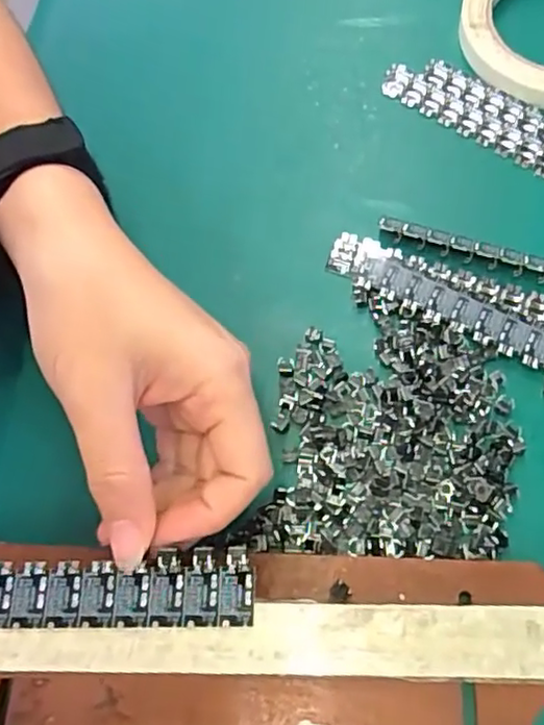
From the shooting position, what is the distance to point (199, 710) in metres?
0.234

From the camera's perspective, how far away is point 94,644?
21.6cm

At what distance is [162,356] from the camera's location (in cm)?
21.3

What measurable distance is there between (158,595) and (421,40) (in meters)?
0.300

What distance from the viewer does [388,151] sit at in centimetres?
31.4

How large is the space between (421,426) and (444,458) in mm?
15

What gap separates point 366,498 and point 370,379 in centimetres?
4.8

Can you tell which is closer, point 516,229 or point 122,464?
point 122,464

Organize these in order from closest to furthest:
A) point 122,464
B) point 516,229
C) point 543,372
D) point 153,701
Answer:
point 122,464
point 153,701
point 543,372
point 516,229

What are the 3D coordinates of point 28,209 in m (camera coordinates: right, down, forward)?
(-0.081, -0.053, 0.227)

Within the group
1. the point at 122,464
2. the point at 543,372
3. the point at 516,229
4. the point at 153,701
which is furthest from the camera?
the point at 516,229

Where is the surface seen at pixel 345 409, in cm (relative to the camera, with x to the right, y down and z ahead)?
(3.1, 1.8, 26.6)

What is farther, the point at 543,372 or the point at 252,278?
the point at 252,278

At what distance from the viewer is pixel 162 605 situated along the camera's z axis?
21.5 centimetres

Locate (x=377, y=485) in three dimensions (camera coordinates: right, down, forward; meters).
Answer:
(0.042, 0.047, 0.254)

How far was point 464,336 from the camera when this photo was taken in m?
0.269

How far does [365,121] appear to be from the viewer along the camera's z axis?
32.2cm

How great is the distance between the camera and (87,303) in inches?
8.44

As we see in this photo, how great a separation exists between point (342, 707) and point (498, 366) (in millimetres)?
139

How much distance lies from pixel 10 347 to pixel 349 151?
0.590 feet

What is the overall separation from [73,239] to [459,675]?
184 mm

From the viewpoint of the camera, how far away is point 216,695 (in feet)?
0.771

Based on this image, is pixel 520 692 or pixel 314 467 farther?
pixel 314 467
